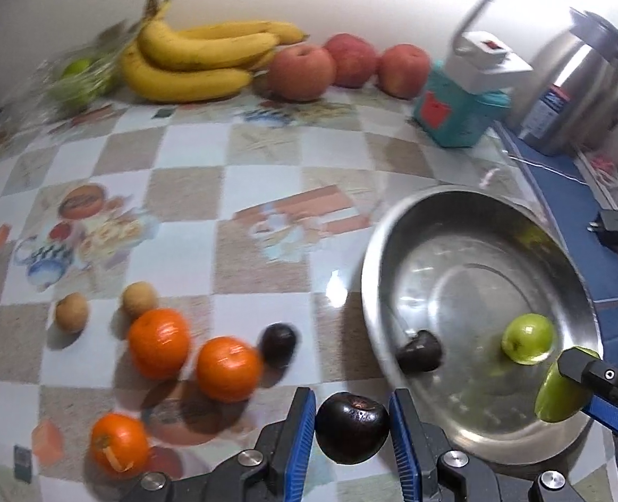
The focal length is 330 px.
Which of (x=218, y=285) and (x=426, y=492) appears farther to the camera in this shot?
(x=218, y=285)

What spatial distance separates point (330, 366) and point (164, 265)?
134 millimetres

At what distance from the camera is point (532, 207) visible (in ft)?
1.058

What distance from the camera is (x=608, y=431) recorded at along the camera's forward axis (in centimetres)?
17.9

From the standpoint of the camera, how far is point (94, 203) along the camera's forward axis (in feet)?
0.783

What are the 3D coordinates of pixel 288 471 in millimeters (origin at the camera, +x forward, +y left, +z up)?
(69, 7, -55)

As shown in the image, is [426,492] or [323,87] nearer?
[426,492]

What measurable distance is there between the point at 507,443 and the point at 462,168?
0.932 feet

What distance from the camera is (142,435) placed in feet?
0.454

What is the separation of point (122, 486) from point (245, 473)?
0.140 metres

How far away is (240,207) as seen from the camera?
25.2 centimetres

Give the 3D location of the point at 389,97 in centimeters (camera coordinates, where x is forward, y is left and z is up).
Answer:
(39.7, -10.0, 21.1)

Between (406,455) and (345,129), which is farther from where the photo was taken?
(345,129)

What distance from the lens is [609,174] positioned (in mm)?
421

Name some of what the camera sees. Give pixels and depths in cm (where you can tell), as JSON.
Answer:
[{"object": "dark plum", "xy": [420, 351], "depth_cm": 18.7}, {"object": "teal box", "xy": [455, 112], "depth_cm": 30.8}, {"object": "steel bowl", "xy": [380, 239], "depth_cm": 21.2}, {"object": "green fruit", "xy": [558, 396], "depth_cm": 13.7}, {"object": "steel kettle", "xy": [587, 79]}]

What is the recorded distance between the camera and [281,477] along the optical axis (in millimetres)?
67

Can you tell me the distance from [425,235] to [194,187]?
19.3cm

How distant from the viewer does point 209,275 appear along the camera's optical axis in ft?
0.711
